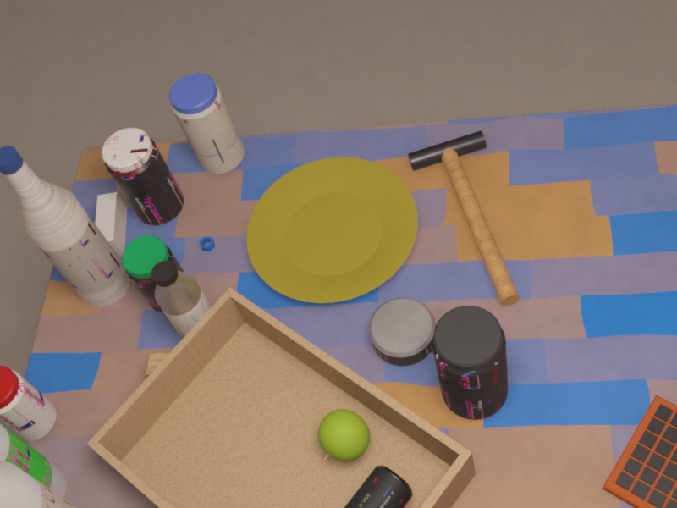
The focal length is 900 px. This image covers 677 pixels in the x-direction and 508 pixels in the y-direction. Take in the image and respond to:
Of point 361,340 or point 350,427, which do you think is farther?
point 361,340

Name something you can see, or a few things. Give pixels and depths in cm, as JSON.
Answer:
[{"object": "jar", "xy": [206, 123], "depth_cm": 127.2}, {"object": "bottle", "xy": [65, 234], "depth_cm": 113.8}]

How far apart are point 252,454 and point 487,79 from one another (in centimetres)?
134.6

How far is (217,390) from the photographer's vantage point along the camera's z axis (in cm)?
117.7

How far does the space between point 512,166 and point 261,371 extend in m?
0.458

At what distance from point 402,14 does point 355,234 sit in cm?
125.2

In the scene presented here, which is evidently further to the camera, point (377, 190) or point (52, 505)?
point (377, 190)

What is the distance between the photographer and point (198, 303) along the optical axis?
1.147 meters

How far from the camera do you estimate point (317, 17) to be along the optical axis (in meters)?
2.409

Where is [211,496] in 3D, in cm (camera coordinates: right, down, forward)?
(-15.4, 29.6, 110.3)

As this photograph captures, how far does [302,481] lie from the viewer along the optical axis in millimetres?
1092

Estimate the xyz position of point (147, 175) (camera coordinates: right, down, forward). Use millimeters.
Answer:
(-263, -108, 1246)

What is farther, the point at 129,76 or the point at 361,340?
the point at 129,76

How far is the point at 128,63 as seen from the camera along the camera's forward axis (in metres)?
2.447

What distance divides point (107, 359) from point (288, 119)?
3.689 feet

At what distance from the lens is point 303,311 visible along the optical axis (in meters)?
1.221

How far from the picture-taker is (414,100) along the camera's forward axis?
2197mm

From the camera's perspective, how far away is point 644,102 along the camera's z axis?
6.795 ft
